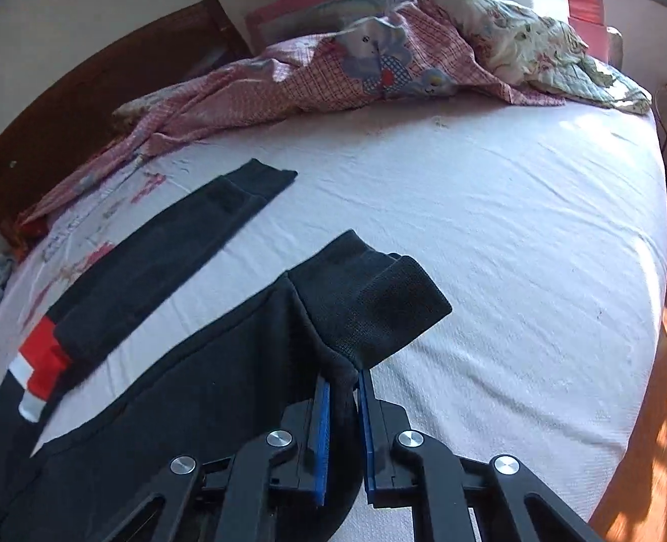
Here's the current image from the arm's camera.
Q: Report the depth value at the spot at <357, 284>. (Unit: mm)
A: 185
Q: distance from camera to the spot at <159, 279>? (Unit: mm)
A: 267
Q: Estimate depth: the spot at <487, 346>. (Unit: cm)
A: 14.7
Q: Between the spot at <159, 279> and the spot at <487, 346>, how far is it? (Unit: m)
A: 0.278
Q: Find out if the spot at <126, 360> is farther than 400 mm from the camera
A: nope
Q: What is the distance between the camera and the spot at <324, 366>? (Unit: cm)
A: 14.3
